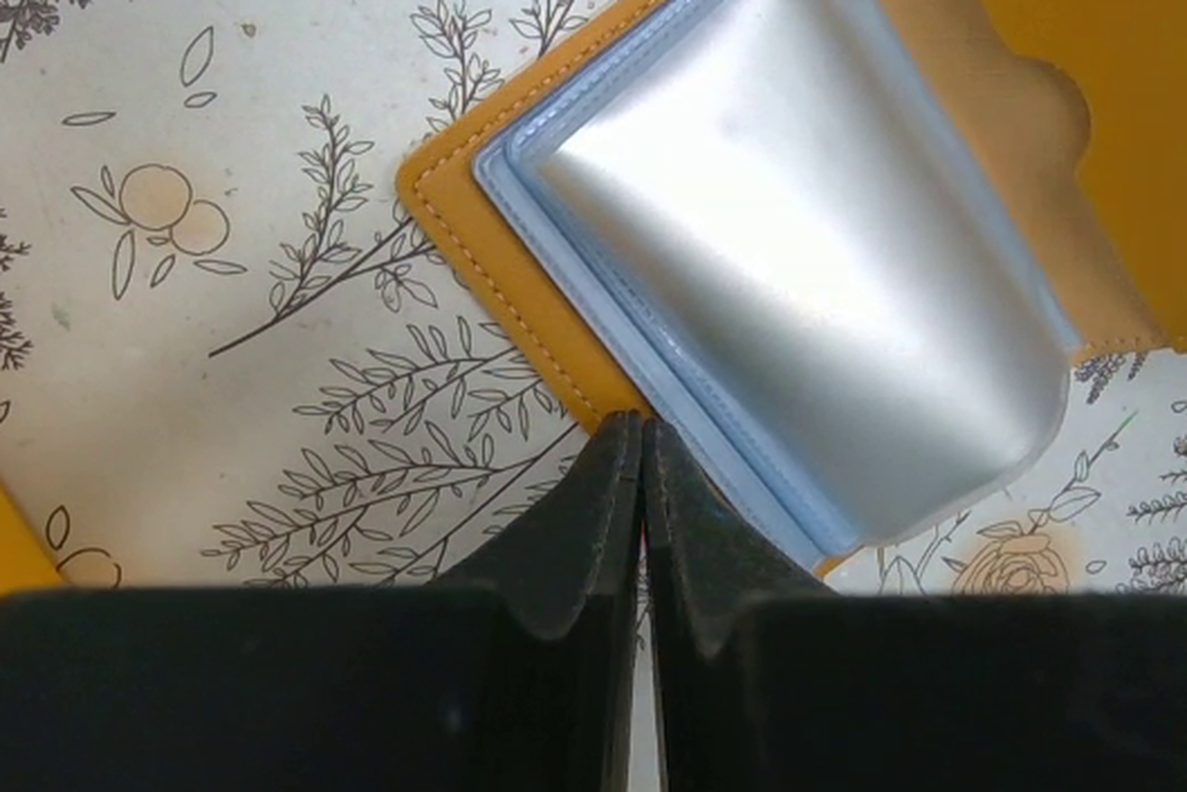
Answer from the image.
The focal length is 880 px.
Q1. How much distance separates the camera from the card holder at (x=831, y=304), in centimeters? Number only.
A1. 14.2

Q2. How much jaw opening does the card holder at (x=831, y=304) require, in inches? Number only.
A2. 2.7

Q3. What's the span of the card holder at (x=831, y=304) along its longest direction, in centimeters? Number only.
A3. 9.8

